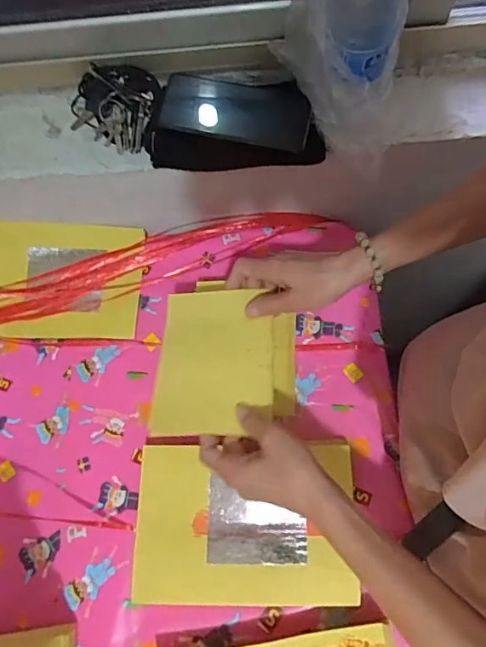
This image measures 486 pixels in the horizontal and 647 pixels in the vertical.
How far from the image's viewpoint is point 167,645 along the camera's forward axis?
507mm

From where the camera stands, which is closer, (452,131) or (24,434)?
(452,131)

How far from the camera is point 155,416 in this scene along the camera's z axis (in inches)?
20.41

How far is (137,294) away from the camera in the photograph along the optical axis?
64.0 cm

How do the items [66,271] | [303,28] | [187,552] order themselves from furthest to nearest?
[66,271], [187,552], [303,28]

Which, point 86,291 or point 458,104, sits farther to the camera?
point 86,291

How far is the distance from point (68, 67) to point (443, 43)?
0.428 metres

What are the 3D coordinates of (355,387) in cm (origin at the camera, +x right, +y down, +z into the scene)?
(13.8, 7.9, 58.4)

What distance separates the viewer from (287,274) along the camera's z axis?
46.2 centimetres

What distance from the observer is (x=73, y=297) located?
64.0cm

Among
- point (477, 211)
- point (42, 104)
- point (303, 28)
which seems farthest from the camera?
point (42, 104)

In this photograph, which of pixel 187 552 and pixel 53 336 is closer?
pixel 187 552

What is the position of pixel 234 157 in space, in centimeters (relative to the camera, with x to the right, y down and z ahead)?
(-1.0, -18.8, 53.1)

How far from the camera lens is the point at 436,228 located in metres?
0.412

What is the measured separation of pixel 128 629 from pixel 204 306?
35.0 centimetres

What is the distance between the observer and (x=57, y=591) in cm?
53.0

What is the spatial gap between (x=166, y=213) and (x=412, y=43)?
360 mm

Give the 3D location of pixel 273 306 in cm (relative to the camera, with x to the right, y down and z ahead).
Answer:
(3.1, -1.7, 48.1)

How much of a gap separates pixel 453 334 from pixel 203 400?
0.259 m

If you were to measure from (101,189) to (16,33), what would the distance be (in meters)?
0.182

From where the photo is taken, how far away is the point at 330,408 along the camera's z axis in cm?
57.6

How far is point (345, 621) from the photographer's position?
0.494 metres

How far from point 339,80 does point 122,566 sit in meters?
0.570
